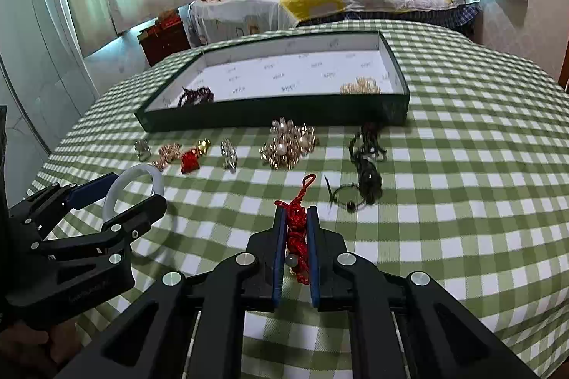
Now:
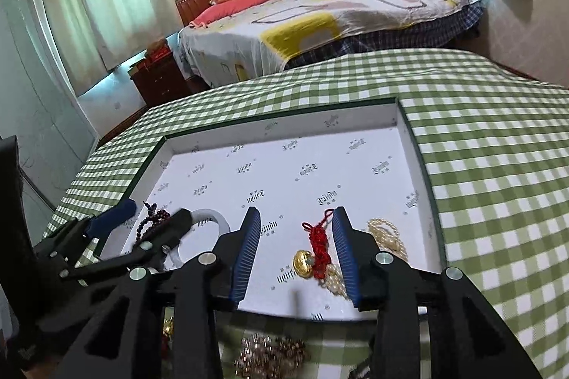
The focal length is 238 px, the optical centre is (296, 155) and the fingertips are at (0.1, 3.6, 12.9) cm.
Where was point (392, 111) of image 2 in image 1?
[375, 40]
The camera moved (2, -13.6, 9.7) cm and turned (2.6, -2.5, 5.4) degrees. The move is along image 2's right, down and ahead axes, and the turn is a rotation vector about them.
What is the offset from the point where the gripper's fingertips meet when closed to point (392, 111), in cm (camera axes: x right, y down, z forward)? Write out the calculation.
In image 1: (375, 40)
Lens distortion: too large to triangulate
Depth by eye ≈ 24.7 cm
Right of the camera ≈ 10.7 cm
Down from the camera ≈ -4.9 cm
From the fingertips = (right, down, depth) - fingertips = (10.7, -4.9, 24.7) - (0.1, 3.6, 12.9) = (10.6, -8.5, 11.8) cm
Between the fingers? no
